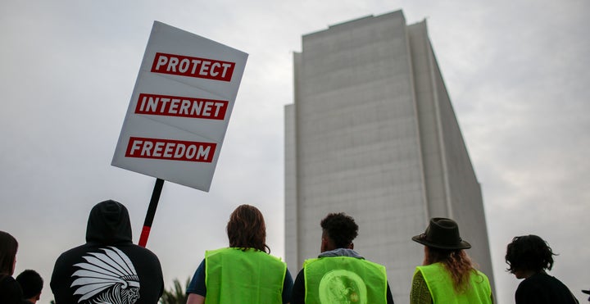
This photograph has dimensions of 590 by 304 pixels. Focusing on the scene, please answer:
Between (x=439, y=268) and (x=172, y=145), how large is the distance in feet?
6.57

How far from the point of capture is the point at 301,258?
135 ft

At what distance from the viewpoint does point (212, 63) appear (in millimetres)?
4277

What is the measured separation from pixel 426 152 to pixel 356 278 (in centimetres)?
3733

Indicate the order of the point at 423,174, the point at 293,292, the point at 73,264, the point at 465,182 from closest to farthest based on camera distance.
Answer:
the point at 73,264
the point at 293,292
the point at 423,174
the point at 465,182

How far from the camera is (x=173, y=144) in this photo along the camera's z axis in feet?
13.1

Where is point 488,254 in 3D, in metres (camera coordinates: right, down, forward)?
(21.83, 11.54, 65.56)

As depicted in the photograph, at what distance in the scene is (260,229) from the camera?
3.86m

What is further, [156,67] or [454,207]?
[454,207]

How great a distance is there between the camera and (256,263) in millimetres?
3742

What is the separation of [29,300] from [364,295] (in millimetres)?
2201

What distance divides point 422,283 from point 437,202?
36.1 metres

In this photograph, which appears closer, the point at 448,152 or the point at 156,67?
the point at 156,67

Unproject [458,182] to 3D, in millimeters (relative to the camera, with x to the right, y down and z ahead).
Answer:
(12717, 2358, 45281)

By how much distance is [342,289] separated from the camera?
3.88 meters

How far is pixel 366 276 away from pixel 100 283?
1724 mm

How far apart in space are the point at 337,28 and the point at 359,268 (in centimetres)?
4266

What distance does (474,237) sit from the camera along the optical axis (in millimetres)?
51625

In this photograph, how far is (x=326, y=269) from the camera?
3.91 meters

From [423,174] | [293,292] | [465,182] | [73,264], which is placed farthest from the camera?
[465,182]

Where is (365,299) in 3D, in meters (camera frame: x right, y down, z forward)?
(0.47, 0.98, 3.88)

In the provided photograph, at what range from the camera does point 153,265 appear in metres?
3.35

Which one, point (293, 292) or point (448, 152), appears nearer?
point (293, 292)
